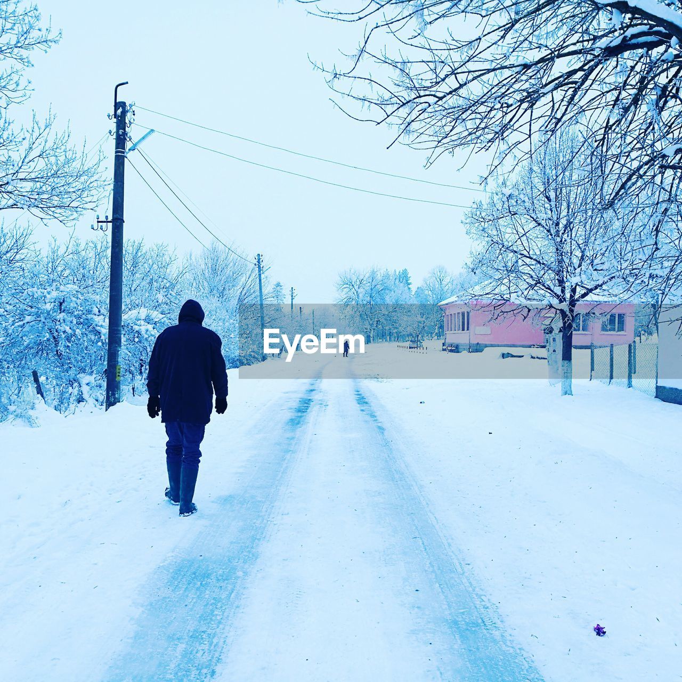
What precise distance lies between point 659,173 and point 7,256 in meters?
12.1

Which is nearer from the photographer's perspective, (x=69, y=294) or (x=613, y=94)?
(x=613, y=94)

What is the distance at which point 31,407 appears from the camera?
11789 millimetres

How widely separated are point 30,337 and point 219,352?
33.3 ft

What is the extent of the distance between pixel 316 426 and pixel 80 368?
797 centimetres

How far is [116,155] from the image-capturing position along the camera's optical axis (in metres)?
11.4

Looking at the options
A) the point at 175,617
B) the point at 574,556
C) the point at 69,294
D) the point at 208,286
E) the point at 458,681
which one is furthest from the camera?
the point at 208,286

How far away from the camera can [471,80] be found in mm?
4301

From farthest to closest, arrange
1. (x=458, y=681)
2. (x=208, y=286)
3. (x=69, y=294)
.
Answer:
(x=208, y=286) > (x=69, y=294) > (x=458, y=681)

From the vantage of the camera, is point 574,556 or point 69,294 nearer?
point 574,556

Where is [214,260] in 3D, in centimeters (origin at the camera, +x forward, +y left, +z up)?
(4147, 1035, 660)

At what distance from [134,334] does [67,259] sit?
13.4 feet

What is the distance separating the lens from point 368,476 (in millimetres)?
6449

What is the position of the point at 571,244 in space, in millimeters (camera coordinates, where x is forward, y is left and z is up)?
(12711, -5779, 2412)

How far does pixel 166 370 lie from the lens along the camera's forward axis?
5121mm

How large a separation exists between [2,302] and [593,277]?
14602mm

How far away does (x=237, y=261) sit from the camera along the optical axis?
140 ft

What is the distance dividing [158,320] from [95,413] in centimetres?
418

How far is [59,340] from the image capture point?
43.8ft

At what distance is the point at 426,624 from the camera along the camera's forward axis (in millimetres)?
3102

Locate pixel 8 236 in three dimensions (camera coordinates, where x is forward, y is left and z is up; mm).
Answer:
(11547, 7568, 2373)

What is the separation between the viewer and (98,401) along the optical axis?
14.4m
